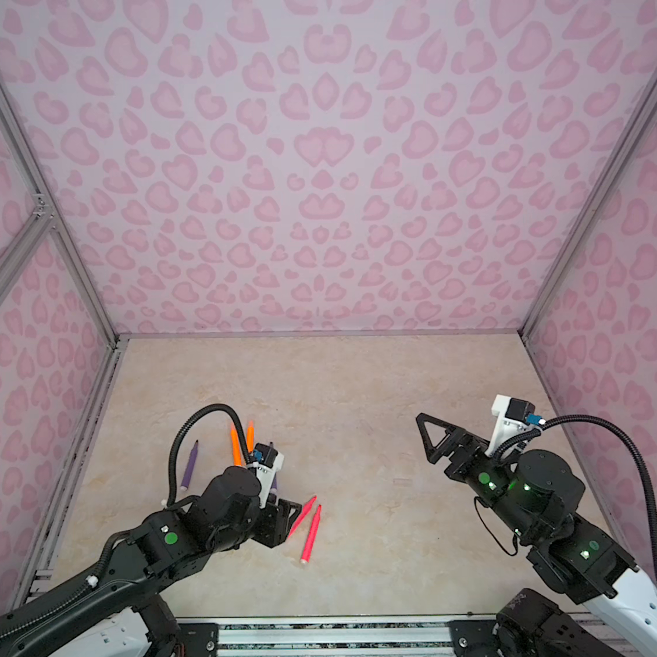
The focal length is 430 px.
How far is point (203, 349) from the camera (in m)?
1.212
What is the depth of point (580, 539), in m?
0.515
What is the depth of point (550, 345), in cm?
116.9
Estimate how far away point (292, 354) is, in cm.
118.6
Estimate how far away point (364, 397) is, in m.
1.096
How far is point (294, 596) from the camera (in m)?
0.810
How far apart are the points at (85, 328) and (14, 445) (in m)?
0.378
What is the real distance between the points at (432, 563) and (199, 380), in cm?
69.3
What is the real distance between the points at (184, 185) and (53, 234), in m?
0.323
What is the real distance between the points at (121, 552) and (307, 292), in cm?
81.2
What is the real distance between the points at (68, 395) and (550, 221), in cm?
122.2
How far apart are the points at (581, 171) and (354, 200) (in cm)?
47.7
